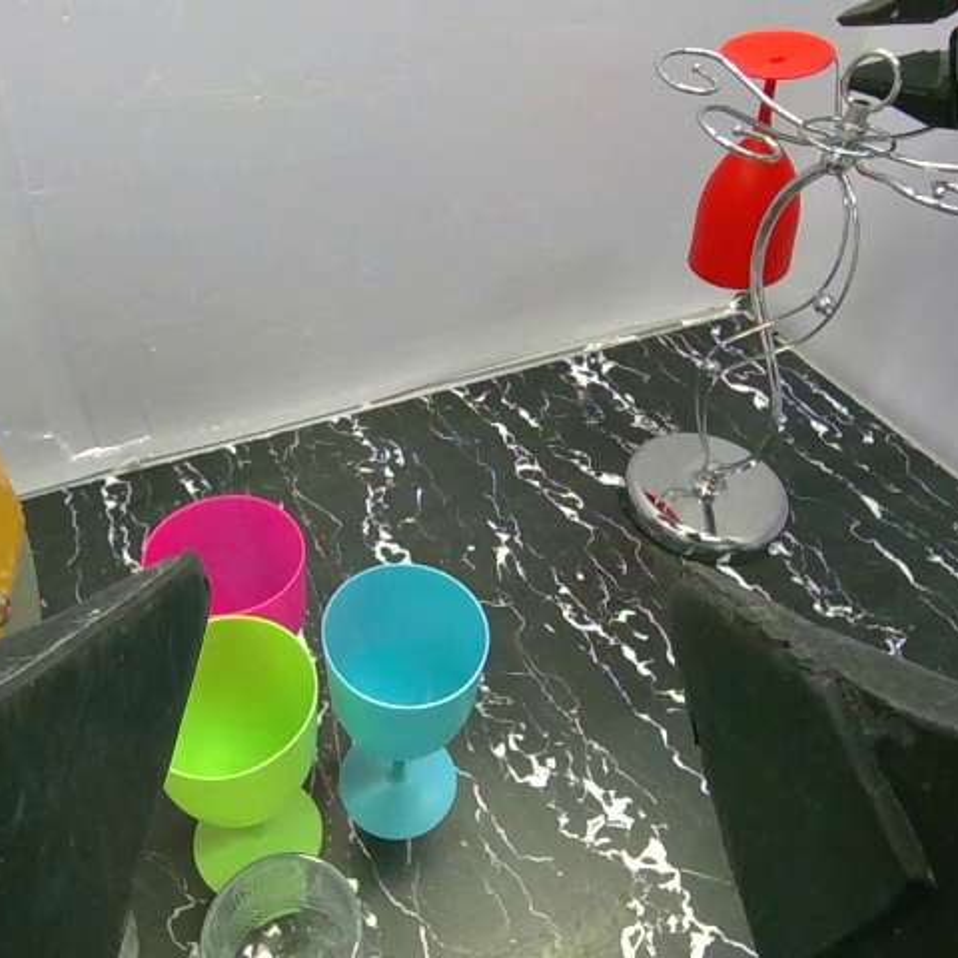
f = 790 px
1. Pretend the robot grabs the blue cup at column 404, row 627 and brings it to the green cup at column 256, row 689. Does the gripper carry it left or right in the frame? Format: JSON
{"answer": "left"}
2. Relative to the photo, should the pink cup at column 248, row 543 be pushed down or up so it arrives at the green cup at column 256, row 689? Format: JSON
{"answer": "down"}
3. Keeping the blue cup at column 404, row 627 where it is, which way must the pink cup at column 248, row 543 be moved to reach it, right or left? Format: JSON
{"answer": "right"}
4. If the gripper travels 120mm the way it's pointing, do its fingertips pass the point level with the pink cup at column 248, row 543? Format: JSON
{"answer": false}
